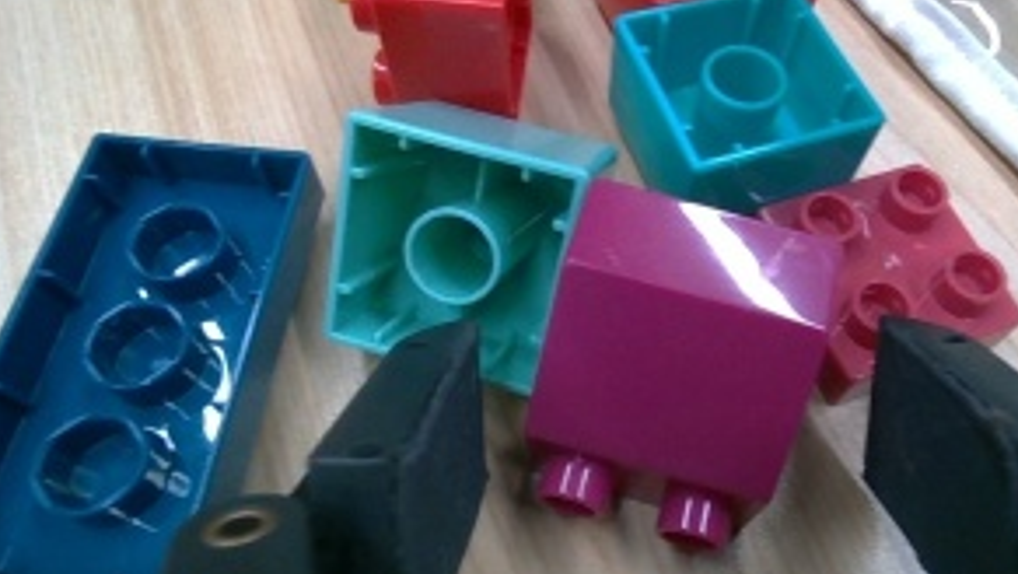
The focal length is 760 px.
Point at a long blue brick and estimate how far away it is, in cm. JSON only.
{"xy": [99, 372], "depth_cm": 9.7}
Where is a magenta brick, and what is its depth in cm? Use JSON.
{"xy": [680, 341], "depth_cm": 8.8}
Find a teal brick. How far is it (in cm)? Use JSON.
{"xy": [746, 92], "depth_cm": 12.2}
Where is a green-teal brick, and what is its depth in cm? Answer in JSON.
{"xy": [453, 239], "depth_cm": 10.8}
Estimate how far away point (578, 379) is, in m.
0.09
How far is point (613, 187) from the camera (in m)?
0.09
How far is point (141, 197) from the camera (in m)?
0.12
